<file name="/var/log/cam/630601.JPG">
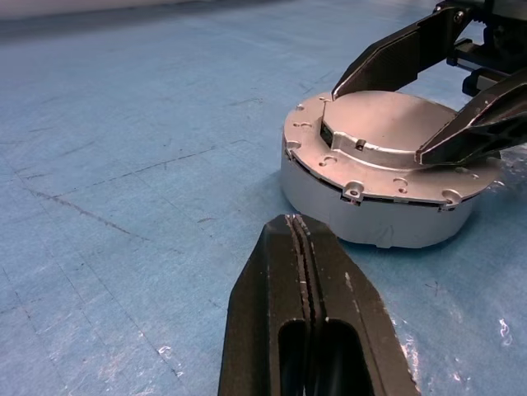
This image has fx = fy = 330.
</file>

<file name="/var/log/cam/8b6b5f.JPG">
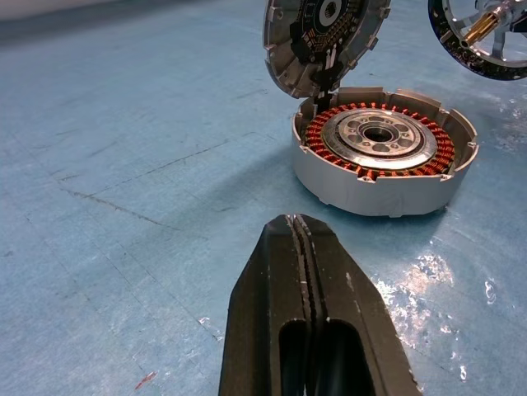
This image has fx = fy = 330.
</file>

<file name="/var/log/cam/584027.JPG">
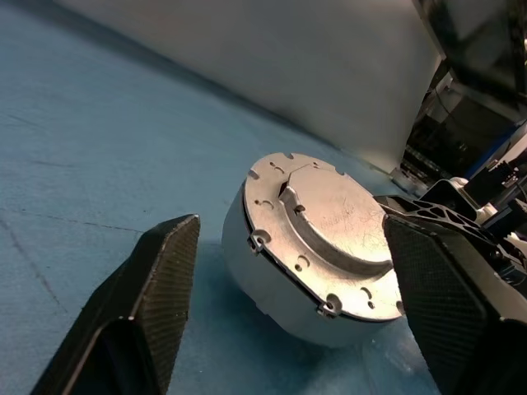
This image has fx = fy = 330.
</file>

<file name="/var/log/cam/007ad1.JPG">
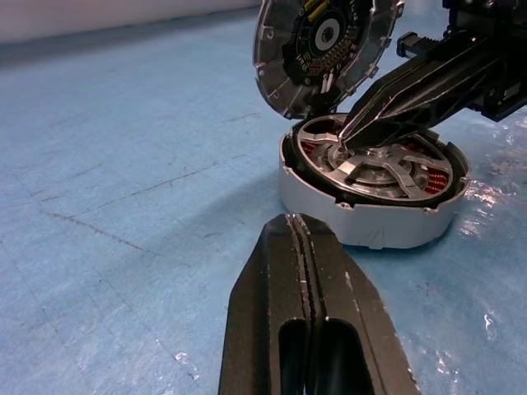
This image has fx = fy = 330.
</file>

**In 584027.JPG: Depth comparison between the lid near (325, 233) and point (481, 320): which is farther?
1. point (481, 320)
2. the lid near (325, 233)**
2

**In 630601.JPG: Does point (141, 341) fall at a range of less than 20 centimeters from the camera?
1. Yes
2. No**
1

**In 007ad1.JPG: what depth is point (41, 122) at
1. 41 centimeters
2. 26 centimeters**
2

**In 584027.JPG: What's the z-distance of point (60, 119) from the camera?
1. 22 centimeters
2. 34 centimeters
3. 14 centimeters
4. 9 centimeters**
1

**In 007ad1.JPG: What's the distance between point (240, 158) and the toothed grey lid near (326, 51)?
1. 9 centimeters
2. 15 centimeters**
1

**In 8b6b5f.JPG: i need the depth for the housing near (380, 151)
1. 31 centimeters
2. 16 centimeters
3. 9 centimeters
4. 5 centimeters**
2

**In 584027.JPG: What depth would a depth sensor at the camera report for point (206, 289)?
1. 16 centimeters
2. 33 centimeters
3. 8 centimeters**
1

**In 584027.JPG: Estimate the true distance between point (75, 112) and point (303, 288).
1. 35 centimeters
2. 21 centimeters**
2

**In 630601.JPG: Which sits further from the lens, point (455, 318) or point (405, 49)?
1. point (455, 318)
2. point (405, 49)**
2

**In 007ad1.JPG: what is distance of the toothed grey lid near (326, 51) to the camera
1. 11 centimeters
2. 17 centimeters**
2

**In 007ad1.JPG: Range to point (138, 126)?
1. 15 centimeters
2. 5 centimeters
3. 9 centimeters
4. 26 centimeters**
4

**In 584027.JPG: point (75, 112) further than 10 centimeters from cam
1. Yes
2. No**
1

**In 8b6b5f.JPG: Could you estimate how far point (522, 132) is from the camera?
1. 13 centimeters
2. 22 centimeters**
2

